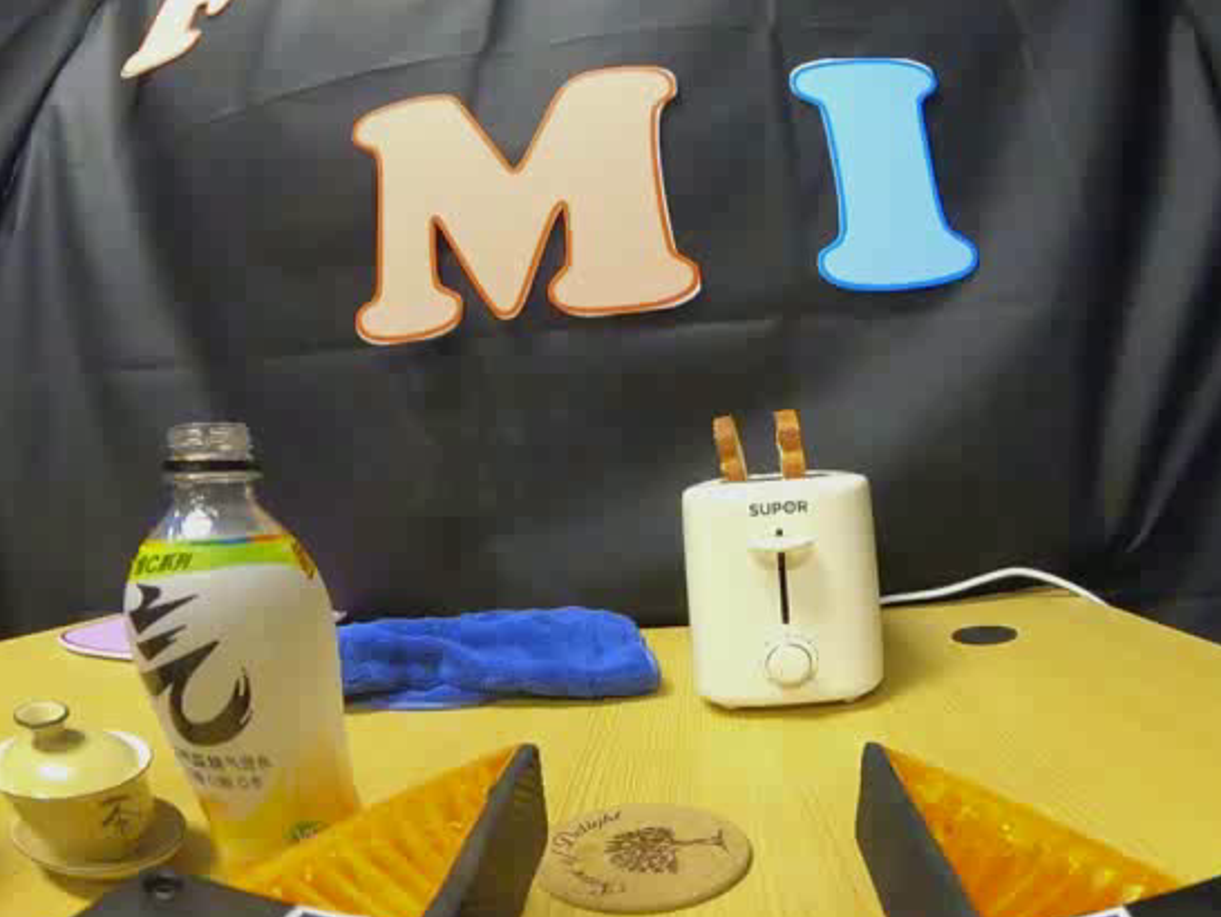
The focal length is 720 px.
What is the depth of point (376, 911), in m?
0.075
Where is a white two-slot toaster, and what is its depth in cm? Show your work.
Position in the image: (783, 584)
Endpoints: (687, 596), (876, 582)
Size in the image = √((876 − 687)² + (596 − 582)²) = 190 px
Actual size ≈ 13.0 cm
Depth = focal length × actual size ÷ size in the image = 720 × 13.0 ÷ 190 = 49.3 cm
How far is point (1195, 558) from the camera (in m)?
0.699
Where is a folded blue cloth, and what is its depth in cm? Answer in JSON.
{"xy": [495, 660], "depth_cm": 51.1}
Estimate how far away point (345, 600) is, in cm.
77.9
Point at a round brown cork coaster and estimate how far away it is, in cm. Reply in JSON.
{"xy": [640, 857], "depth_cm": 26.7}
